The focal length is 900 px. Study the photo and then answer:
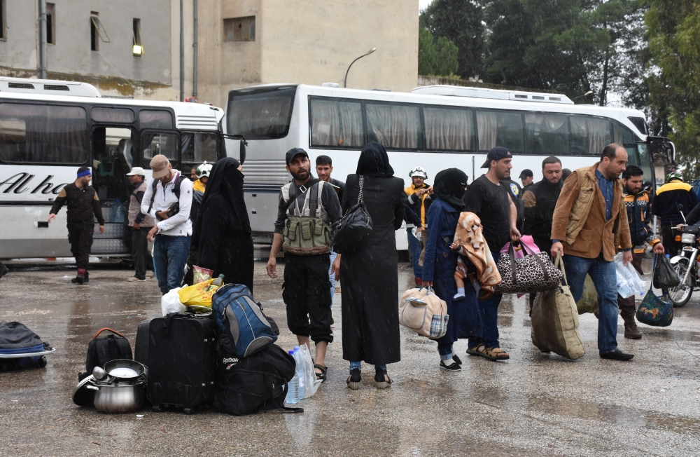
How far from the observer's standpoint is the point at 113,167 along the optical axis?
17.6m

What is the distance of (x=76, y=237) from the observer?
48.4ft

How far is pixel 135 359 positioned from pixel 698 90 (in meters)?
32.3

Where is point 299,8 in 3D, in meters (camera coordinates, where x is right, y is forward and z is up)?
(-2.05, 36.81, 8.98)

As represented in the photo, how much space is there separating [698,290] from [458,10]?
198 feet

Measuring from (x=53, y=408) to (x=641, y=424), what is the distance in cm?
396

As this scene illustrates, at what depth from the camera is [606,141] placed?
2323cm

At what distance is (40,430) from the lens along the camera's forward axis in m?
5.61

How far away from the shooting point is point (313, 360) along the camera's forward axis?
7.70 meters

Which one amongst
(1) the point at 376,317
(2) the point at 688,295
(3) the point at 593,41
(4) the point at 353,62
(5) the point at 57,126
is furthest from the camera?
(3) the point at 593,41

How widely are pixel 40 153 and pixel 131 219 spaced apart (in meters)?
3.09

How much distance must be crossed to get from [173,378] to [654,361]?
443 centimetres

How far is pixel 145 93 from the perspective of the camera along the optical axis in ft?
112

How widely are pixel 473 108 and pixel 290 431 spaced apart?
650 inches

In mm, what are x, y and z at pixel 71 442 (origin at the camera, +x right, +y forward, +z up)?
(-1661, 5371, -1276)

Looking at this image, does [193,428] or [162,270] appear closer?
[193,428]

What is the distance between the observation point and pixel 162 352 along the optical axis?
612 centimetres

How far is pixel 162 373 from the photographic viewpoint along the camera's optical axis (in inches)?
241

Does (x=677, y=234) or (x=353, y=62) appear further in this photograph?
(x=353, y=62)

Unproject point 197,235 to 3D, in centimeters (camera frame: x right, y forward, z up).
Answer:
(-124, 734, -5)

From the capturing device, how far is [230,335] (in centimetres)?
608

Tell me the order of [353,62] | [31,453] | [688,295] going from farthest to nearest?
1. [353,62]
2. [688,295]
3. [31,453]

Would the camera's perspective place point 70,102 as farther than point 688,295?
Yes
